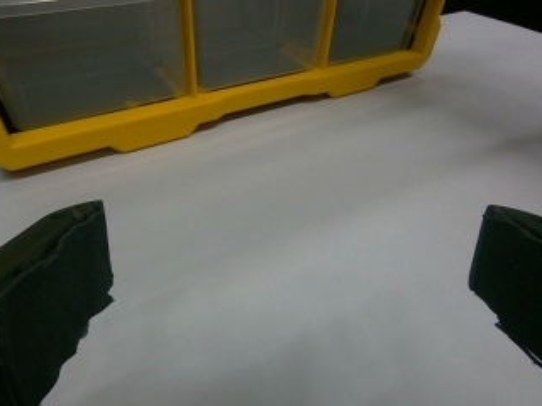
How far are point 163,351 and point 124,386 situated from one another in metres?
0.02

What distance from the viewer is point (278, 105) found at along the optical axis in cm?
31.7

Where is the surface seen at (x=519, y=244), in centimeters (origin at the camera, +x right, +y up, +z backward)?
(4.9, -0.8, -7.5)

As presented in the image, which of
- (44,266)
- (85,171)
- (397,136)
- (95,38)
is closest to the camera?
(44,266)

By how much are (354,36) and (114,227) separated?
0.849 ft

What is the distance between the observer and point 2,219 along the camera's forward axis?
194 millimetres

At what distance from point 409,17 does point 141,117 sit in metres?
0.27

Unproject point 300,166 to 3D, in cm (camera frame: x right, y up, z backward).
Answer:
(2.0, 2.5, -25.3)

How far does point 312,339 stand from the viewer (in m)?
0.16

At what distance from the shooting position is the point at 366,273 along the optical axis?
18.8cm

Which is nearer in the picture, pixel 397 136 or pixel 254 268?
pixel 254 268

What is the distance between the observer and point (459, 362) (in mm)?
156

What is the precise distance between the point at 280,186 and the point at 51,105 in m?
0.15

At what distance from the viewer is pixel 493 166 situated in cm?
27.0

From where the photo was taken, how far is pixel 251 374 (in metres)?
0.14

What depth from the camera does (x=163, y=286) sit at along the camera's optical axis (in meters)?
0.17

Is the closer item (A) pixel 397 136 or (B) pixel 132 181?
(B) pixel 132 181
